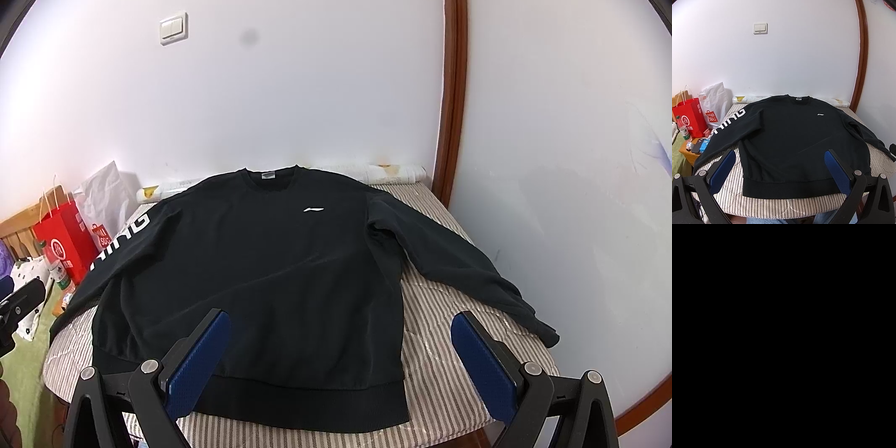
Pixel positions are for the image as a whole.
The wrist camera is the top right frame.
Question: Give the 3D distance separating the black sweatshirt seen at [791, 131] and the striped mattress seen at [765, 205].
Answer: My estimate is 0.32m.

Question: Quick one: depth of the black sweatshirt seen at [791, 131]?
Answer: 0.45m.

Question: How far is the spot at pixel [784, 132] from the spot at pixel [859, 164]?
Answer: I'd say 0.34m.

